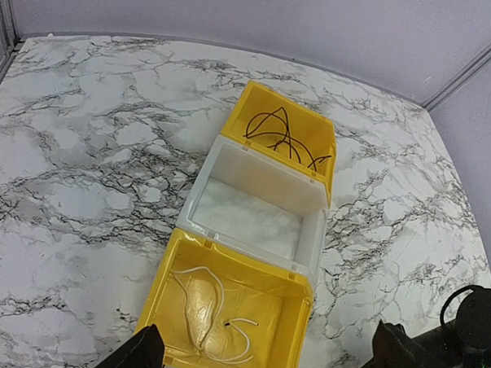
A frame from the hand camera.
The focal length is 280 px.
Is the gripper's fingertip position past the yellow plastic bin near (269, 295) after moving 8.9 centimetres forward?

No

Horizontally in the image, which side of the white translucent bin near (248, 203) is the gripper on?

Right

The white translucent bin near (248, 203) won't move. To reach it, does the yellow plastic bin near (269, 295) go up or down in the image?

Up

